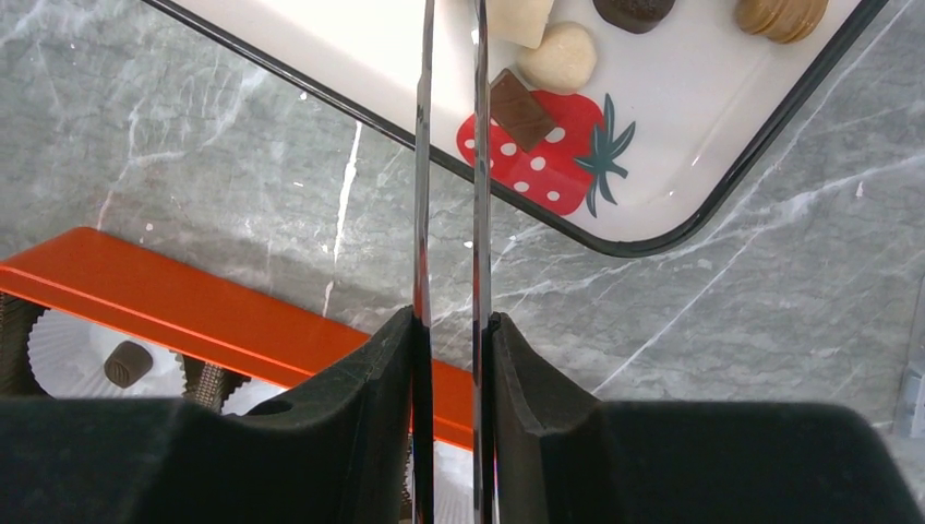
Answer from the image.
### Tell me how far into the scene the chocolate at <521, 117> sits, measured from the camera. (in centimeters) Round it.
22

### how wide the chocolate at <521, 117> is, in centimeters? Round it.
2

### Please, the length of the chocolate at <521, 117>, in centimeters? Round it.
4

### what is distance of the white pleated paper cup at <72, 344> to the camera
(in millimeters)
266

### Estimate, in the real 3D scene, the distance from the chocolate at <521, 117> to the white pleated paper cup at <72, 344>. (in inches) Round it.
11

